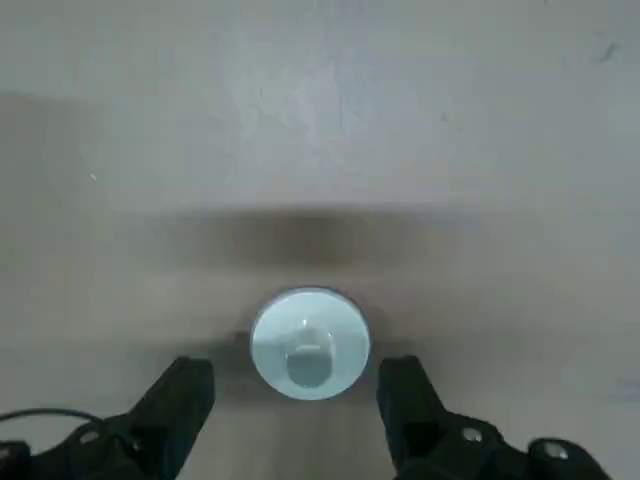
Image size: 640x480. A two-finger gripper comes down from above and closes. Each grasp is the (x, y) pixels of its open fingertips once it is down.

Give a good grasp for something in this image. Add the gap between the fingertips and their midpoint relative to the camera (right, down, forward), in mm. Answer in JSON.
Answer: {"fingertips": [[229, 338], [388, 343]], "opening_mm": 81, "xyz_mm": [-7, 50, 198]}

